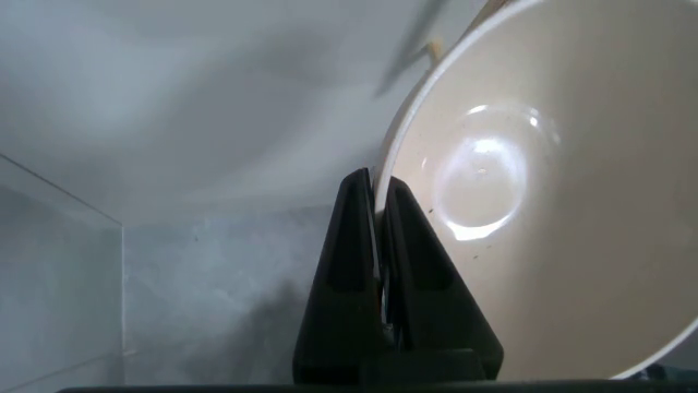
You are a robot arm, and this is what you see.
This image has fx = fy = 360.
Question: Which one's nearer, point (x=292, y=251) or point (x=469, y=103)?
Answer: Point (x=469, y=103), I think.

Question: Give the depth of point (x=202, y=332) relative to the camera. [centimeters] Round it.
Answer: Around 67 centimeters.

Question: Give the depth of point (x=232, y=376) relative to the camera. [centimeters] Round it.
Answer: It's 68 centimeters away.

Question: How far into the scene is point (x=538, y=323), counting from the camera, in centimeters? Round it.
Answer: Its depth is about 16 centimeters.

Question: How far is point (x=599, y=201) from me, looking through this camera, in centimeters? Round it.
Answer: Its depth is about 16 centimeters.

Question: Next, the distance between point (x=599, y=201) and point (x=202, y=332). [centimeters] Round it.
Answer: roughly 69 centimeters

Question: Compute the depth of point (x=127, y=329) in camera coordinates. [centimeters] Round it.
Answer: Depth: 63 centimeters.

